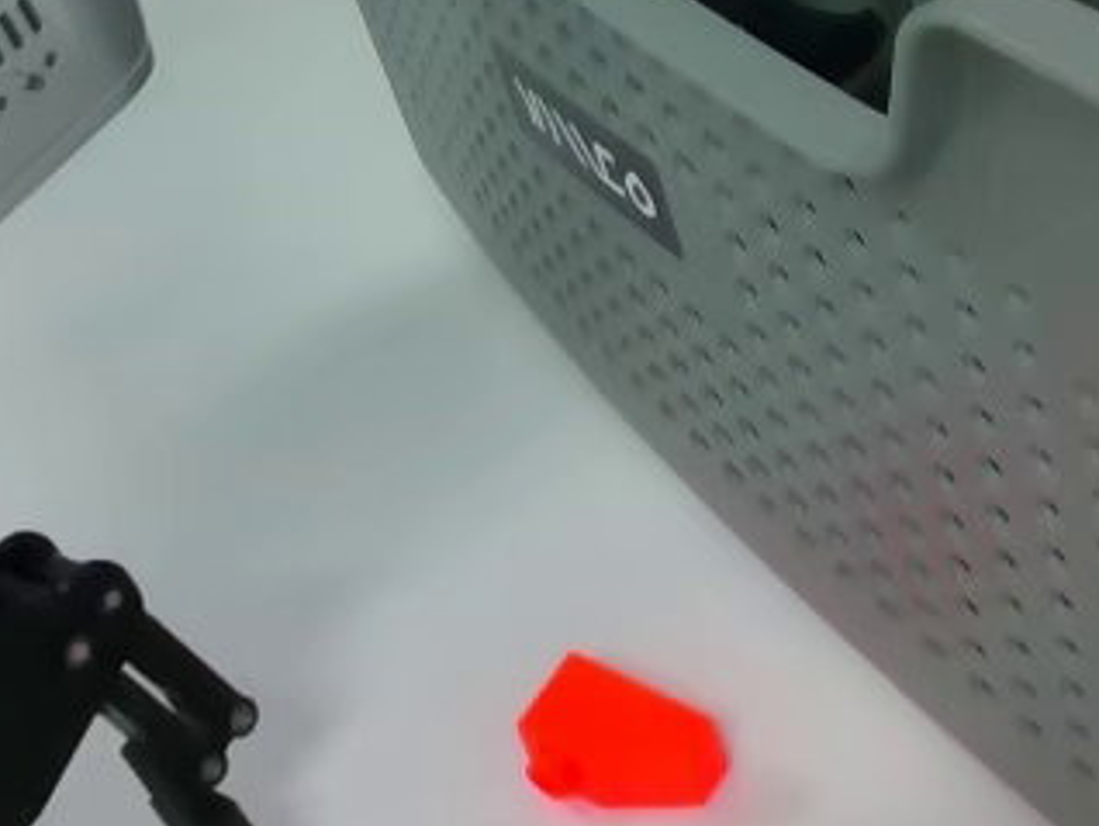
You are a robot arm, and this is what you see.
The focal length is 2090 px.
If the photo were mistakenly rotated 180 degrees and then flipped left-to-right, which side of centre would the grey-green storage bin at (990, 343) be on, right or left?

right

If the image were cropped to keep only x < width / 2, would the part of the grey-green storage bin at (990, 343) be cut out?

yes

